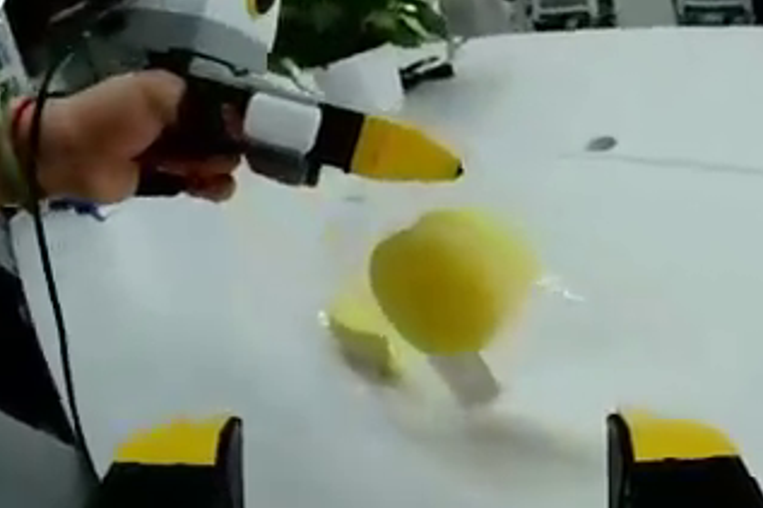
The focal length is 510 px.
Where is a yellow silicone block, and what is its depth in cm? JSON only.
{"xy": [453, 280], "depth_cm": 24.3}
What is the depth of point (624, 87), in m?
0.720
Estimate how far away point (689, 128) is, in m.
0.549
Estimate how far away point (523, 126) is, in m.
0.692
